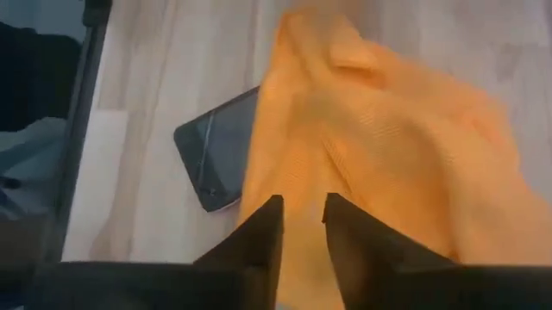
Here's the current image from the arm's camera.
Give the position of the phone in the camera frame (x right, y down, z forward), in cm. (-5.1, -1.4, 21.8)
